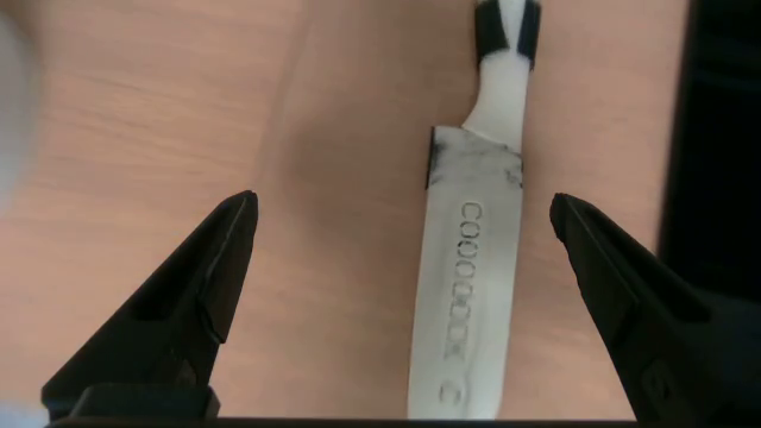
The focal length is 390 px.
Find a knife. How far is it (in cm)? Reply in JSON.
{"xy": [466, 279], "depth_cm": 18.3}
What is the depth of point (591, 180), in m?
0.206
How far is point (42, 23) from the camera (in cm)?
22.5
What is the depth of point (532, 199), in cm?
20.4
